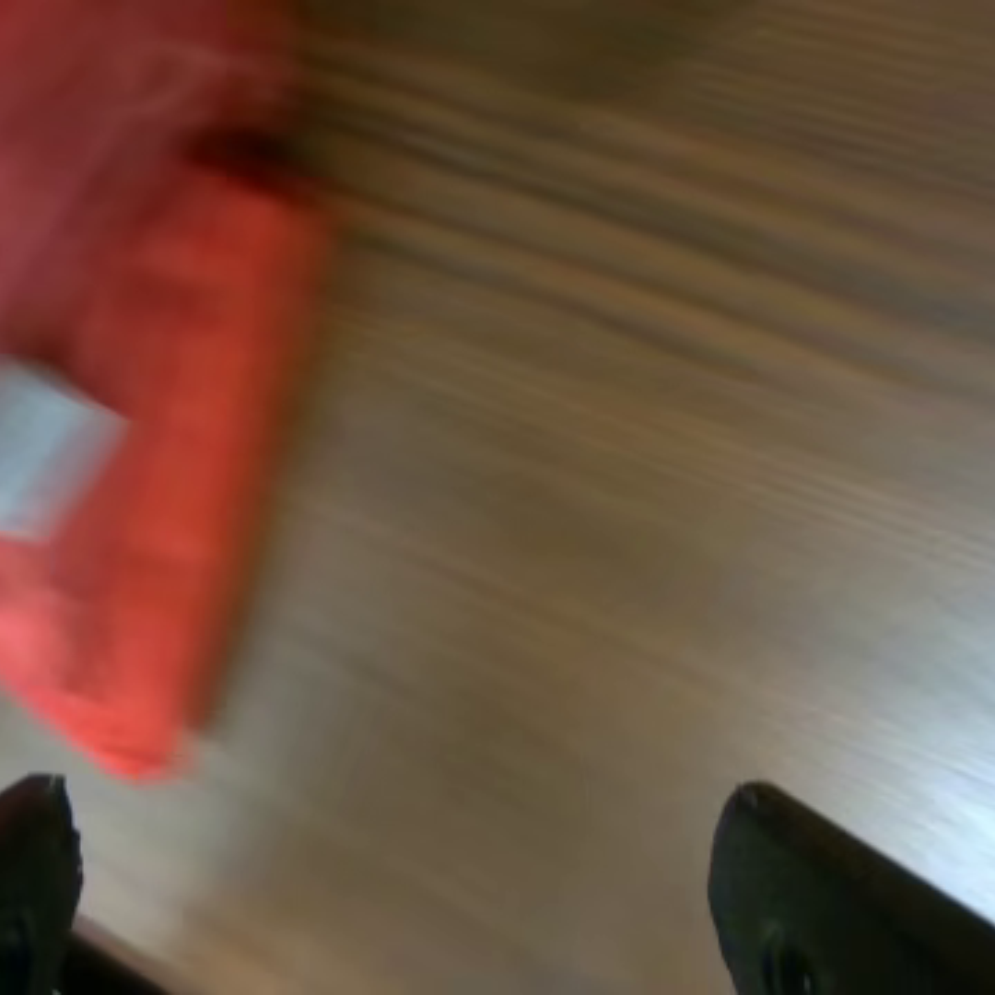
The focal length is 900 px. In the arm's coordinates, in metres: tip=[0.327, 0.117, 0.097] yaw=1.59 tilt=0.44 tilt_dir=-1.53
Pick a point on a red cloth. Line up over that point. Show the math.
Red cloth: at (1, 203)
Where the gripper would land: (621, 465)
Offset right in the image ≈ -0.136 m
Offset up in the image ≈ 0.047 m
Image right, in the arm's axes = (cos(yaw), sin(yaw)) = (cos(1.59), sin(1.59)) = (-0.019, 1.000)
Image up, in the arm's axes = (-sin(yaw), cos(yaw)) = (-1.000, -0.019)
Move = offset right × image right + offset up × image up = -0.136 × (-0.019, 1.000) + 0.047 × (-1.000, -0.019) = (-0.044, -0.137) m
New position = tip + move = (0.327, 0.117) + (-0.044, -0.137) = (0.283, -0.020) m
Distance to move = √((-0.044)² + (-0.137)²) = 0.144 m
Lined up already (within 0.02 m)? 0.144 ≥ 0.02, so no
